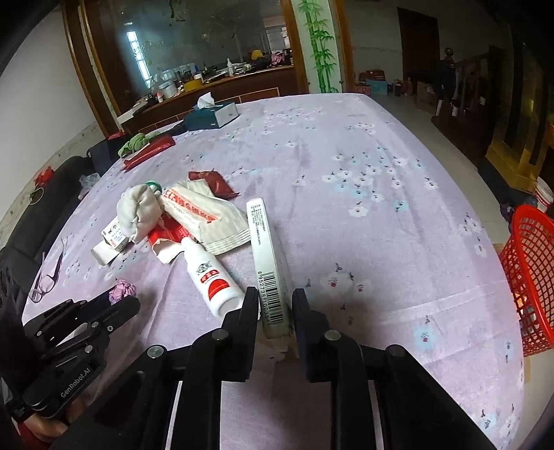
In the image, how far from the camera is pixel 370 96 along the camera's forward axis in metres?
2.909

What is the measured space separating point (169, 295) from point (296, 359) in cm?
13.6

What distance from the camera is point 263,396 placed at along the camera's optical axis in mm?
118

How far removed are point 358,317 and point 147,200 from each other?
0.222m

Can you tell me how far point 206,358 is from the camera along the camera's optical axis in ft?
0.200

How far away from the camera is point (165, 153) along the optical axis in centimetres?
47.3

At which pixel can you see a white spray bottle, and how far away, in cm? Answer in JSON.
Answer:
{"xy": [213, 280], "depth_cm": 15.9}

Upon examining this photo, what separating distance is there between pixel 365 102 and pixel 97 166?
1.549 m

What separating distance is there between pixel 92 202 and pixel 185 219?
47.3 cm

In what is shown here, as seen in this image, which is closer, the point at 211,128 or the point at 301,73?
the point at 211,128

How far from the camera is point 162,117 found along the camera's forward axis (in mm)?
1013

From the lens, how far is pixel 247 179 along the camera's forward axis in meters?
0.295

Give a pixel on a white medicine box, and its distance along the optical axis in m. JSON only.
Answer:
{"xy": [270, 263], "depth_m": 0.126}

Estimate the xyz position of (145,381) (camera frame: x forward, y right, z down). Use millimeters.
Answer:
(46, -40, 45)

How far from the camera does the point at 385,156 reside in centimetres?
27.5

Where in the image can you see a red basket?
(530, 277)

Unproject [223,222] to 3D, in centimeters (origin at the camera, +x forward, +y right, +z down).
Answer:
(18.8, -4.5, -1.4)

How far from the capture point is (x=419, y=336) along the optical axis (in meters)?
0.118

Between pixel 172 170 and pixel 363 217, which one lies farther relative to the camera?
pixel 172 170

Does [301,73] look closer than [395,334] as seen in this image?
No
